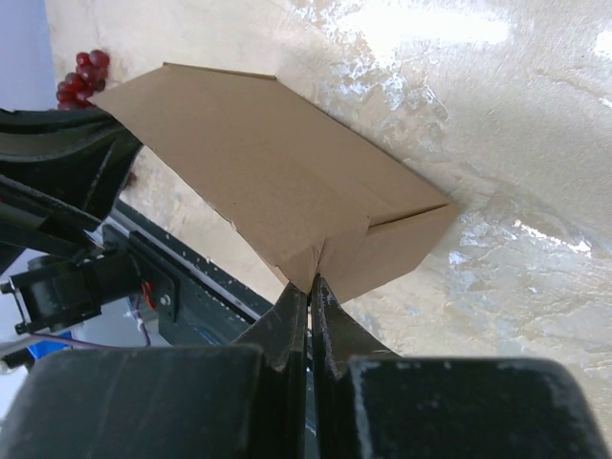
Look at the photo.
Query: Let me know the depth of pixel (158,185). Measure in centimeters.
Result: around 45.7 cm
Query: Distance, pixel (99,57) to pixel (421,172) in centimeters?
Result: around 42.6 cm
Query: If you measured straight from pixel (340,76) to pixel (38,231) with a ruler, what would you get in centimeters?
Result: around 20.5 cm
Query: what depth is pixel (421,172) at
Measure in centimeters.
Result: around 24.0 cm
Query: Distance, pixel (121,94) to pixel (158,185) in centimeters?
Result: around 25.6 cm
Query: Give the depth of pixel (38,231) relative to the camera. Measure in centimeters.
Result: around 19.2 cm
Query: What's the z-distance of pixel (340,76) from the camera in centimeters?
Result: around 26.0 cm
Query: please estimate depth for pixel (99,57)
Measure in centimeters.
Result: around 44.9 cm
